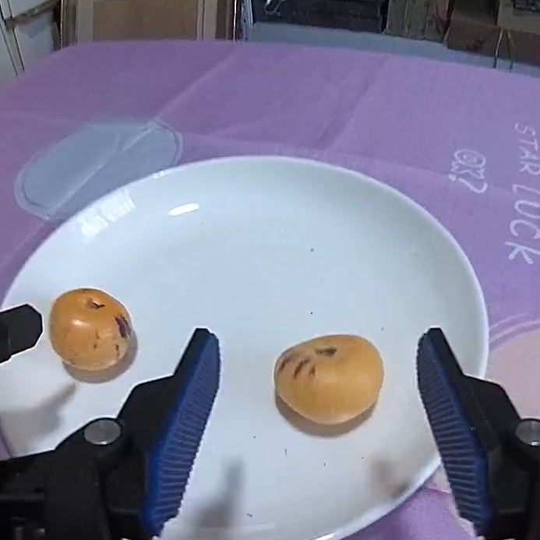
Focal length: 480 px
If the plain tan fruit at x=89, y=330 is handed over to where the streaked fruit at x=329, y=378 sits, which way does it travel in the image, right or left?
Right
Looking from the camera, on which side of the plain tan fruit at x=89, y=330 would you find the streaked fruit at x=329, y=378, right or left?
Right
